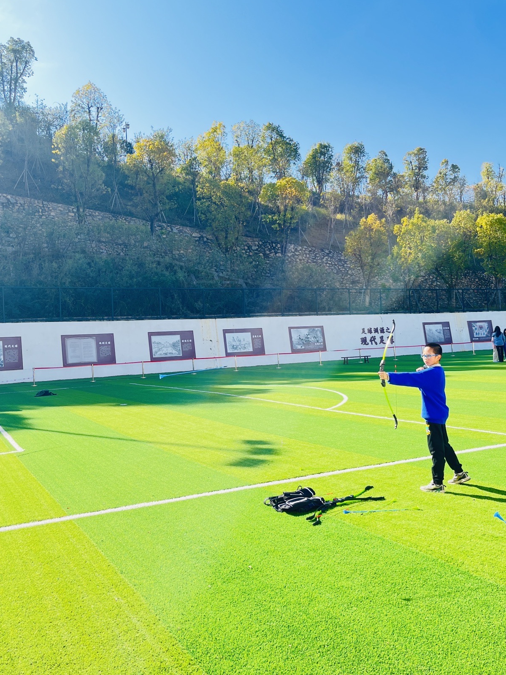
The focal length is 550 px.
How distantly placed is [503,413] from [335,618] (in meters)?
10.4

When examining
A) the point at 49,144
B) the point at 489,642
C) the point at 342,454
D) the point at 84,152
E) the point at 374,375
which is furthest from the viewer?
the point at 49,144

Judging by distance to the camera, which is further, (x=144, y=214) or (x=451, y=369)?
(x=144, y=214)

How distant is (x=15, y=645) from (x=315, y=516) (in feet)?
10.7

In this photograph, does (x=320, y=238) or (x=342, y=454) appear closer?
(x=342, y=454)

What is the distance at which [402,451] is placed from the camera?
9.29m

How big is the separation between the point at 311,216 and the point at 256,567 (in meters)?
68.6

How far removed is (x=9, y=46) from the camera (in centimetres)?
6217

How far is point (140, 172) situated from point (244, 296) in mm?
20597

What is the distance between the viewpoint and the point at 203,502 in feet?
22.6

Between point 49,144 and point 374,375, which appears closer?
point 374,375

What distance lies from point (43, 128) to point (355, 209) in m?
42.2

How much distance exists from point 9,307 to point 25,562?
32.2m

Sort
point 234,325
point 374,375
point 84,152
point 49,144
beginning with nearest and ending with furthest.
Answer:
point 374,375, point 234,325, point 84,152, point 49,144

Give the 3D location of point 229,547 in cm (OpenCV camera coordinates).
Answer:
(-23, 208, 547)

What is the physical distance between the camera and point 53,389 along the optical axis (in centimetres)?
2309

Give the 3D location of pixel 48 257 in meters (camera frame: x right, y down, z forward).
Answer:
(-15.15, -5.91, 40.39)

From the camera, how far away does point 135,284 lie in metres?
40.5

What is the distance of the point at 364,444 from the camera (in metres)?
9.92

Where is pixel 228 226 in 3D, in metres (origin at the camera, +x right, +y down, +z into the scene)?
(-2.21, -10.17, 50.12)

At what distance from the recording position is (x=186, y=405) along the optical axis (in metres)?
16.5

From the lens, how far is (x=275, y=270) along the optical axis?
172 feet

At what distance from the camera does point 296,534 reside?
5.72 meters
